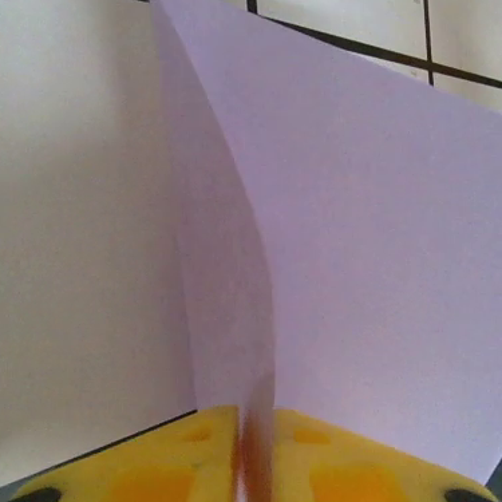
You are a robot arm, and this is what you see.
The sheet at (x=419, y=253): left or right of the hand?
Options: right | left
right
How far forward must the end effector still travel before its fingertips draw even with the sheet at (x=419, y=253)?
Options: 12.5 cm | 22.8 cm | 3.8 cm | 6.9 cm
3.8 cm
